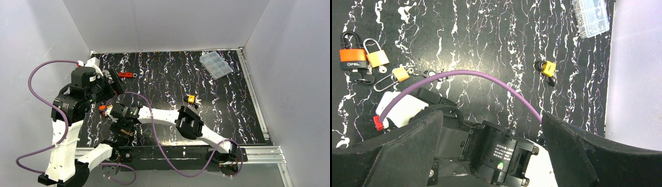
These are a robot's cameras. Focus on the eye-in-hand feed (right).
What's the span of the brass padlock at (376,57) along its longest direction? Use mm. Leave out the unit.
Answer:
83
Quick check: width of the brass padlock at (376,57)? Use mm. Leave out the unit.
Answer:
37
